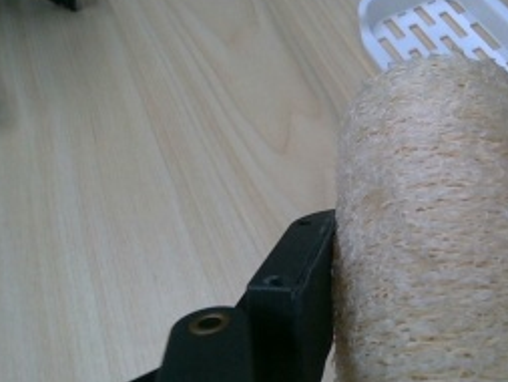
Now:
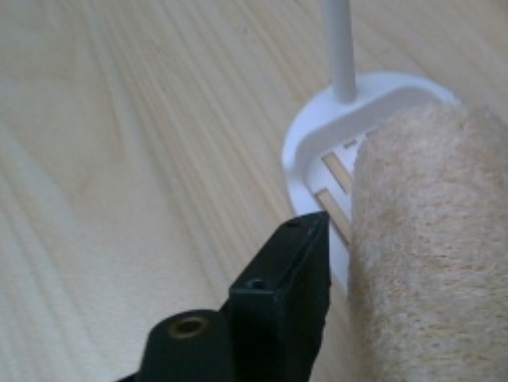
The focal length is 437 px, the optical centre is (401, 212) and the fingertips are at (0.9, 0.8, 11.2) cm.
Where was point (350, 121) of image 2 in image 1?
out of view
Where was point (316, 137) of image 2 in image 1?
[380, 1]
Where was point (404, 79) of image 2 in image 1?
out of view
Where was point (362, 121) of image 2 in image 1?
out of view
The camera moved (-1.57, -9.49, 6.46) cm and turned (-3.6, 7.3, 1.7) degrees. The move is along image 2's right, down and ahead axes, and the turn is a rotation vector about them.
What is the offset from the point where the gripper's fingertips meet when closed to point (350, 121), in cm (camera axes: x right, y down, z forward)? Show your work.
In image 1: out of view, so can't triangulate
Depth ≈ 14.8 cm
Right of the camera = (x − centre x) × depth ÷ focal length = (350 − 401) × 14.8 ÷ 437 = -1.7 cm
Down from the camera = (y − centre y) × depth ÷ focal length = (121 − 212) × 14.8 ÷ 437 = -3.1 cm
Offset = (right, down, depth) − fingertips = (-1.7, -3.1, 14.8) − (0.9, 0.8, 11.2) = (-2.6, -3.9, 3.6) cm
Between the fingers? no
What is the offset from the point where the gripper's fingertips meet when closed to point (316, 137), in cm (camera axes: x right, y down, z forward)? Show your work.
In image 1: (380, 1)
Lens distortion: small
Without the rotation = (380, 1) rotated by (3.6, -7.3, -1.7) degrees = (315, -36)
Shift in y = -36 − 137 = -173 px
Pixels from centre = -36 − 212 = -248 px
Depth = (focal length × move down − pixels from centre × move ahead) ÷ shift = (437 × (-9.49) − (-248) × 6.46) ÷ (-173) = (-4147.13 − (-1602.08)) ÷ (-173) = -2545.05 ÷ (-173) = 14.7 cm
Right of the camera = (x − centre x) × depth ÷ focal length = (316 − 401) × 14.7 ÷ 437 = -2.9 cm
Down from the camera = (y − centre y) × depth ÷ focal length = (137 − 212) × 14.7 ÷ 437 = -2.5 cm
Offset = (right, down, depth) − fingertips = (-2.9, -2.5, 14.7) − (0.9, 0.8, 11.2) = (-3.8, -3.3, 3.5) cm
Between the fingers? no
